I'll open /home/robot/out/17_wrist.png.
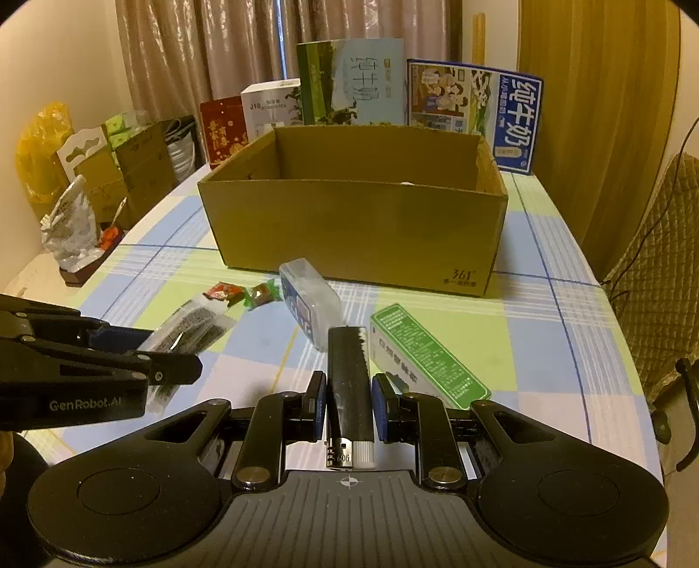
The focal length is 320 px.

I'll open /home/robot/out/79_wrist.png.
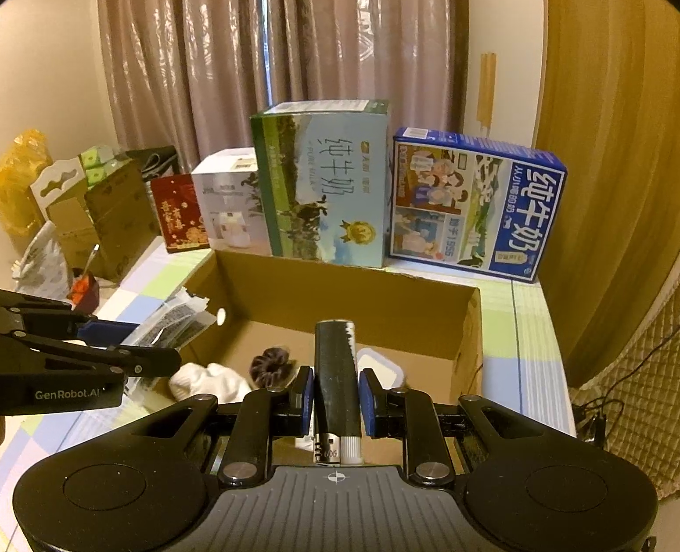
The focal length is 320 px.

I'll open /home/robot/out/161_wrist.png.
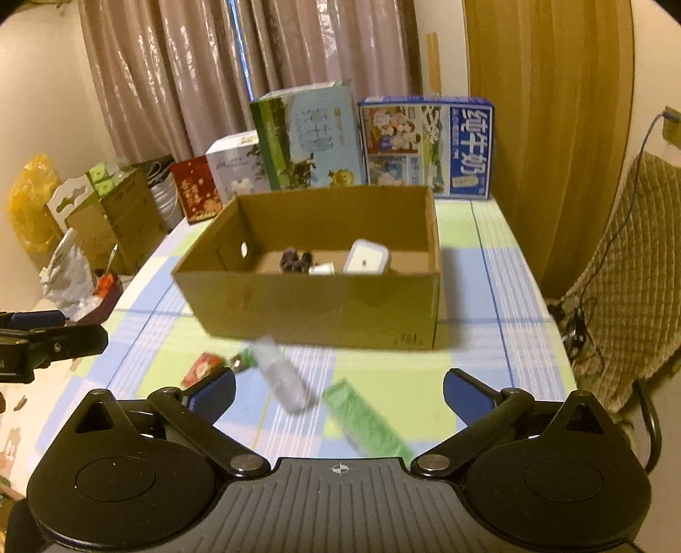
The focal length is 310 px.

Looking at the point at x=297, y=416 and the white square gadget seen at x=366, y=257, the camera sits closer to the point at x=297, y=416.
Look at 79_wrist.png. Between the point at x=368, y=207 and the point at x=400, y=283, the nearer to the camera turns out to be the point at x=400, y=283.
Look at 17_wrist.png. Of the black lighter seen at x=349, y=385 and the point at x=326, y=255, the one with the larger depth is the point at x=326, y=255.
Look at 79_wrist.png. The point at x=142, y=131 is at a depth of 152.8 centimeters.
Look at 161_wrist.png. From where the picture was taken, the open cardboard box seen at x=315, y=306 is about 37.0 centimeters away.
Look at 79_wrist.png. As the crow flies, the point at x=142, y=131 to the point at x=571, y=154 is 199.1 centimeters.
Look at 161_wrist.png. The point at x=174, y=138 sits 144.4 centimeters from the camera.
